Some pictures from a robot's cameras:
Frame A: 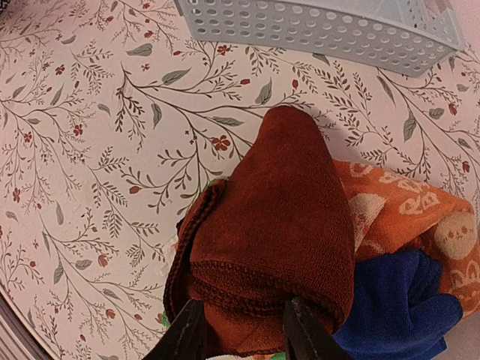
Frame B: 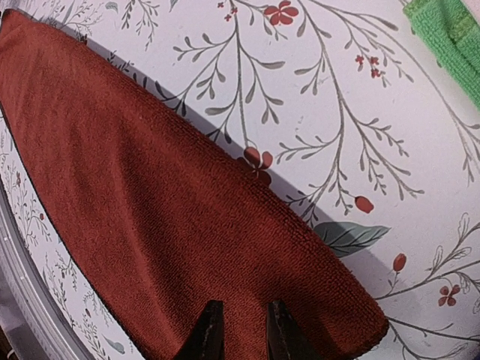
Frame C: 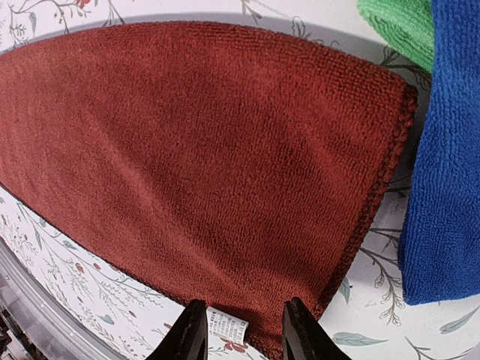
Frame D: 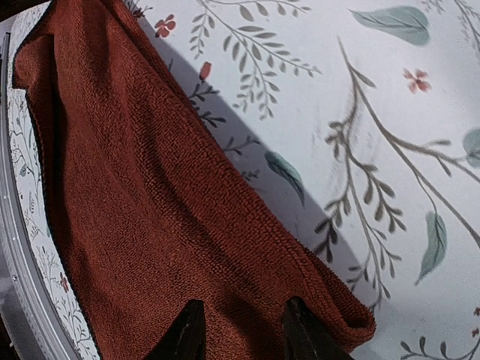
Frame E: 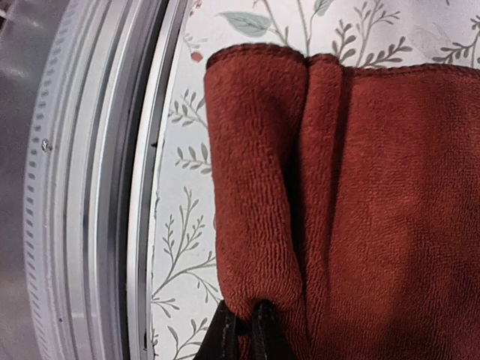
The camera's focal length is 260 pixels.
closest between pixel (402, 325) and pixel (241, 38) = Pixel (402, 325)
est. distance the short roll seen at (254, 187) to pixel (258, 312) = 1.7 in
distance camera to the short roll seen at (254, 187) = 3.2 in
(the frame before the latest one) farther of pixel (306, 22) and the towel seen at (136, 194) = The towel seen at (136, 194)
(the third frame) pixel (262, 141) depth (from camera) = 3.7 in
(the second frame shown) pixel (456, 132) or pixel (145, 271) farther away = Pixel (145, 271)
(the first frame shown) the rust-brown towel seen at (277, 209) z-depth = 5.7 in
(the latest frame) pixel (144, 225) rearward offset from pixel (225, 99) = 3.0 in
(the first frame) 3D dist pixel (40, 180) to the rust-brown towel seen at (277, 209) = 10.6 in
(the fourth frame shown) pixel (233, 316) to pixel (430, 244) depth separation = 0.9 in
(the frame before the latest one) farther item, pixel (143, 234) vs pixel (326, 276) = Pixel (143, 234)
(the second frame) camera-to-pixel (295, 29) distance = 4.0 in
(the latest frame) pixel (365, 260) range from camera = 3.3 in
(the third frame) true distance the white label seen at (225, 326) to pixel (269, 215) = 2.7 in
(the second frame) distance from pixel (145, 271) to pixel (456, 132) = 6.6 in
